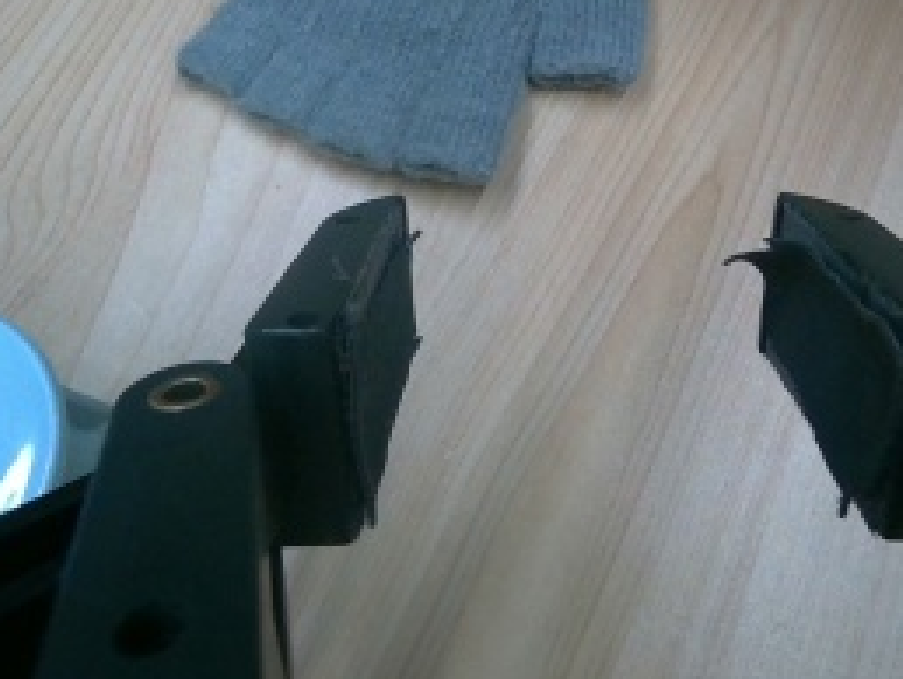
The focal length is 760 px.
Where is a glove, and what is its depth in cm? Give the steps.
Pixel: (435, 29)
Edge pixels: (211, 17), (645, 17)
Size in the image = 645 - 211 = 434 px
Real size ≈ 11.7 cm
Depth = focal length × real size / size in the image = 760 × 11.7 / 434 = 20.5 cm
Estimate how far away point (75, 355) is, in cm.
17.7
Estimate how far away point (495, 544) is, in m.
0.16
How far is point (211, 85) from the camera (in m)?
0.20
